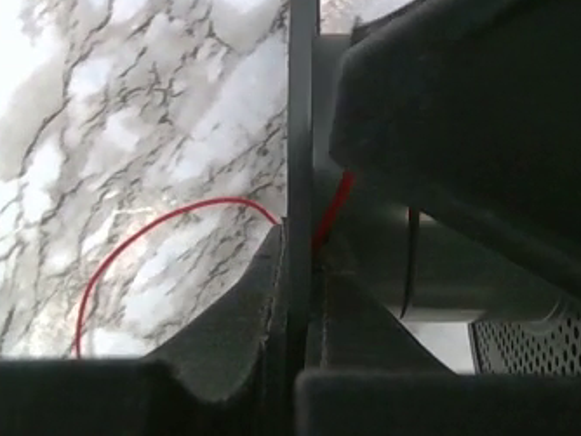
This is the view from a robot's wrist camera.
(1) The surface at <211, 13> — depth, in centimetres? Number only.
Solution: 29
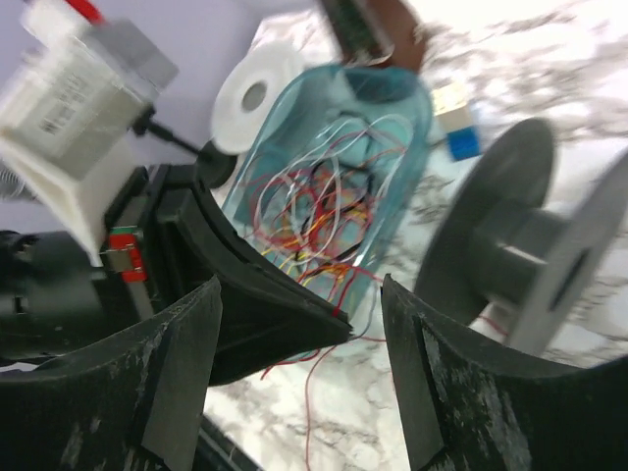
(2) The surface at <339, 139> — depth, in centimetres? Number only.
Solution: 57
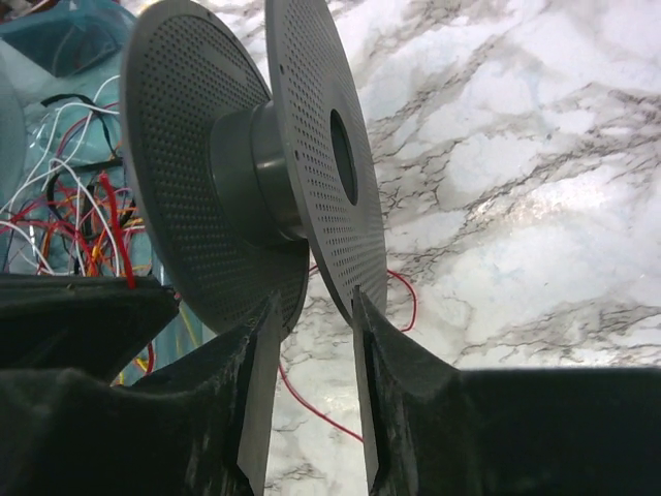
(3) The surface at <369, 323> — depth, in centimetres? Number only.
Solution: 11
